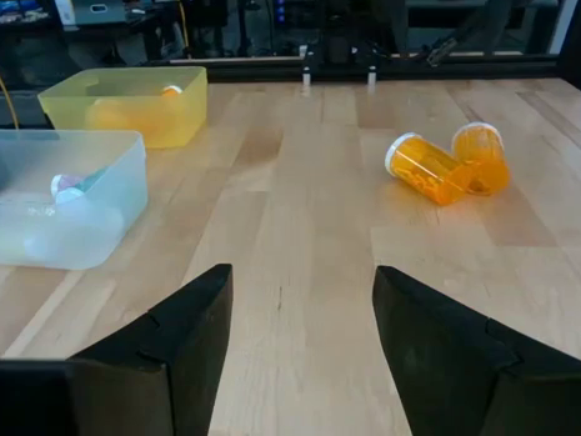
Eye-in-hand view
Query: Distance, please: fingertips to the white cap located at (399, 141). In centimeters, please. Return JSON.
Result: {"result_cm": 31.4}
